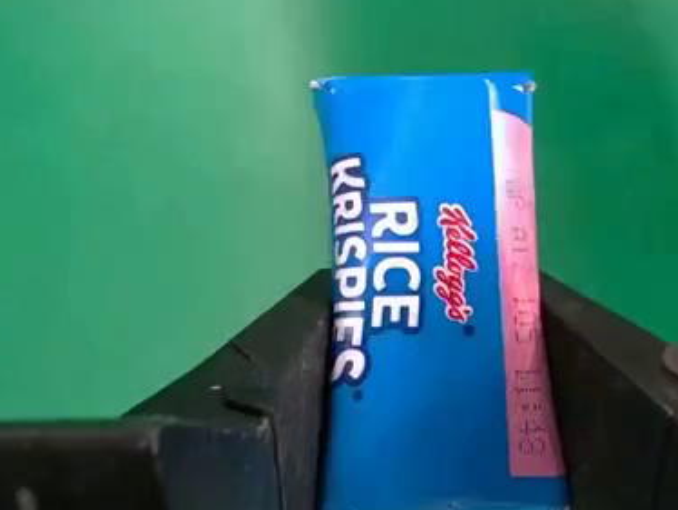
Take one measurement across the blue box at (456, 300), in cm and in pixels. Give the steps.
Actual span ≈ 3.0 cm
Opposite edges: (335, 302), (540, 299)
Apparent span = √((540 − 335)² + (302 − 299)²) = 205 px
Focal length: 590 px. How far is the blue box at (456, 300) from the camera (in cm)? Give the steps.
Depth = focal length × actual span ÷ apparent span = 590 × 3.0 ÷ 205 = 8.6 cm
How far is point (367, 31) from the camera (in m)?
0.31
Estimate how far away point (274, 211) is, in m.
0.28
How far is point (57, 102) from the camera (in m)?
0.31
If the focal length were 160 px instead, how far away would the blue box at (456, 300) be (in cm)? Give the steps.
Depth = focal length × actual span ÷ apparent span = 160 × 3.0 ÷ 205 = 2.3 cm
